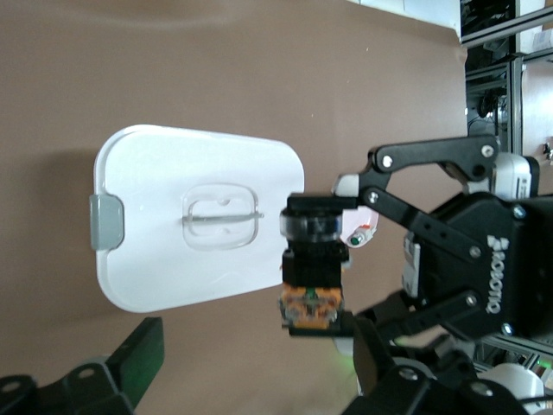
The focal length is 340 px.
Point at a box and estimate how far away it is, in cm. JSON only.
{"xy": [174, 260], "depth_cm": 44.6}
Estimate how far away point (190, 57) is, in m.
0.603
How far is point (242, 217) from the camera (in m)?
0.508
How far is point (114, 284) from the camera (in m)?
0.399
